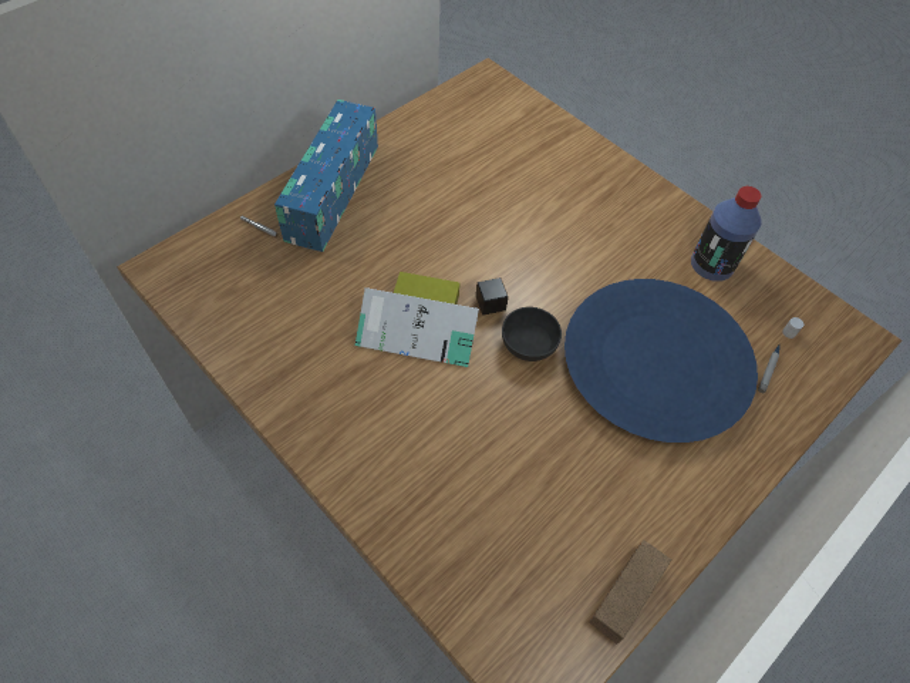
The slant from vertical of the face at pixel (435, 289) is 90 deg.
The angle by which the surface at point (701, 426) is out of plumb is 75 deg.
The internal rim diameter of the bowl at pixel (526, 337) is 0.08m.
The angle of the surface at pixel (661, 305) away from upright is 74 deg.
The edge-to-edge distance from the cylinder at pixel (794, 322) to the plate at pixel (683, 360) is 0.07m.
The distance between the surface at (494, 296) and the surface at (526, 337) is 0.07m.
